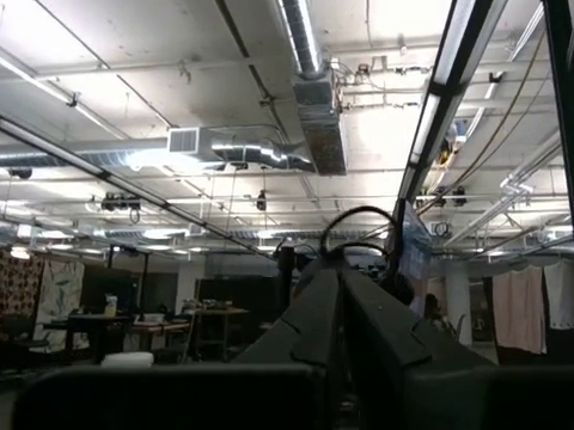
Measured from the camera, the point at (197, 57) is 2.9 m away.
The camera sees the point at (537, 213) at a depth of 4.7 m.
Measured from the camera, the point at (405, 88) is 2.9 m away.
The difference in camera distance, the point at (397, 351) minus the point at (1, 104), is -3.4 m.
